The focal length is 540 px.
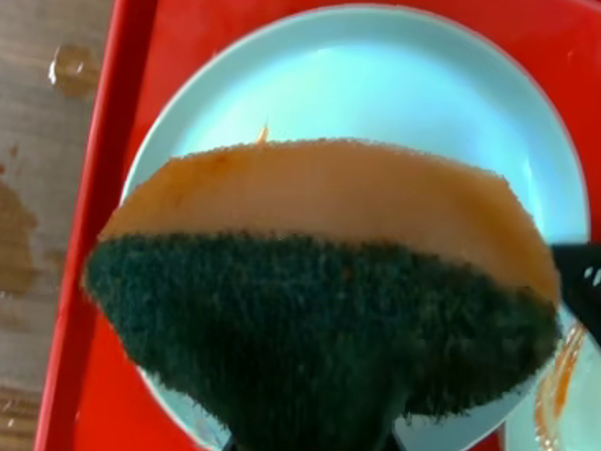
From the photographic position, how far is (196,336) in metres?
0.065

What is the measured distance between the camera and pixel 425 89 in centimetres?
21.3

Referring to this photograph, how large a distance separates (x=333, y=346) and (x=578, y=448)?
29.7cm

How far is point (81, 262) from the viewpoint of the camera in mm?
213

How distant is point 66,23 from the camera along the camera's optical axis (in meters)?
0.202

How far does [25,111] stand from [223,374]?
0.178 m

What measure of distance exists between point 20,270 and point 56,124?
59mm

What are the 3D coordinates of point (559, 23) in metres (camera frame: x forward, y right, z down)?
(0.249, 0.124, -0.097)

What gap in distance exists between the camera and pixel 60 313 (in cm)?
21.3

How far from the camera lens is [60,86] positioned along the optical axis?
205mm

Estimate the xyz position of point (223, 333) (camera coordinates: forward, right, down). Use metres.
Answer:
(0.063, -0.009, 0.013)

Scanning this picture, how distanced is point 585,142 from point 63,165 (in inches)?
9.54

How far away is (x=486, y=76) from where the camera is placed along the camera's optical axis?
206 millimetres

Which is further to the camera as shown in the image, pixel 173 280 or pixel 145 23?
pixel 145 23

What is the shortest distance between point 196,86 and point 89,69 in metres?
0.044

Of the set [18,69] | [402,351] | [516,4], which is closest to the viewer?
[402,351]

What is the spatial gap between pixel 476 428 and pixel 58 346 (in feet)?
0.589

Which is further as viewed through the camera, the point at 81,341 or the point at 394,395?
the point at 81,341

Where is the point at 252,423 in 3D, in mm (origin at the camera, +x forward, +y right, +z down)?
(65, -6, 24)

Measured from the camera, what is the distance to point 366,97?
213 mm

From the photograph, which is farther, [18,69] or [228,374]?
[18,69]

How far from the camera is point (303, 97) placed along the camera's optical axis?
0.211 metres

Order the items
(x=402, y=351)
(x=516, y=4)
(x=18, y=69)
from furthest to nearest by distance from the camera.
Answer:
(x=516, y=4) → (x=18, y=69) → (x=402, y=351)
